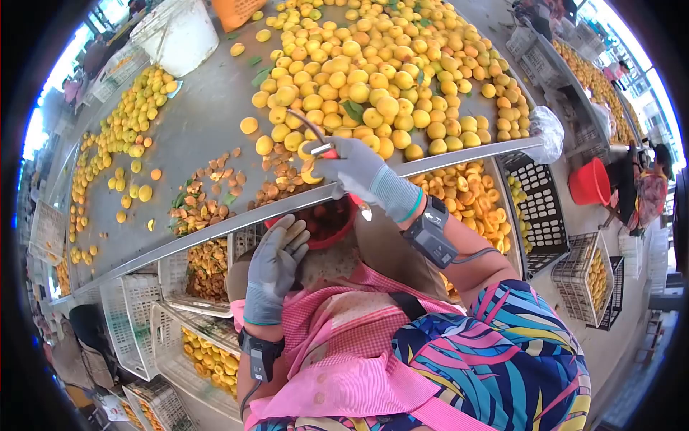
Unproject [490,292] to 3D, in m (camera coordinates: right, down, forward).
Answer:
(0.179, 0.091, 0.241)

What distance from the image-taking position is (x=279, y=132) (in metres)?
0.44

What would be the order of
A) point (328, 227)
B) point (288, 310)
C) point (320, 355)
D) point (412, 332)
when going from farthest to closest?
point (328, 227) → point (288, 310) → point (320, 355) → point (412, 332)

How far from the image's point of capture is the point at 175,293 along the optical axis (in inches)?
23.38

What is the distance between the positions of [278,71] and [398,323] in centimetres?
64.1

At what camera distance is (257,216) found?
1.328 ft

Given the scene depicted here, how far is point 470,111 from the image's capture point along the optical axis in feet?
1.65

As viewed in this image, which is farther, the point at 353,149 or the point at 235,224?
the point at 235,224

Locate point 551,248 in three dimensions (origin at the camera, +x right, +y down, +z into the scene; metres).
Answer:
(0.887, 0.114, 0.693)

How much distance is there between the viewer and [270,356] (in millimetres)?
252

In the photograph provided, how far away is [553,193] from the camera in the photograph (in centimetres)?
63.1

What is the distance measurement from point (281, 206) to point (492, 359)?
1.354 feet

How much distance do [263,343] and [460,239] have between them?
11.60 inches

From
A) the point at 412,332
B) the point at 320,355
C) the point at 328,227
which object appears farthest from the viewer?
the point at 328,227

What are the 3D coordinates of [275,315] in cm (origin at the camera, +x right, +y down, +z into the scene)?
(-11.9, 14.1, 30.0)

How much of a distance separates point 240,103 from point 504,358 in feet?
2.40

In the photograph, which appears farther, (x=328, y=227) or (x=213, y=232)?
(x=328, y=227)

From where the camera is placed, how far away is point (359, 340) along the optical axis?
30.4cm

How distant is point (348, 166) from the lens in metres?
0.26

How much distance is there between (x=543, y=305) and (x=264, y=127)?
64.4cm

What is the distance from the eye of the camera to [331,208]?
2.555 ft

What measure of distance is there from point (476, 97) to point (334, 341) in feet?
2.37

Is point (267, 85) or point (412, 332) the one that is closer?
point (412, 332)
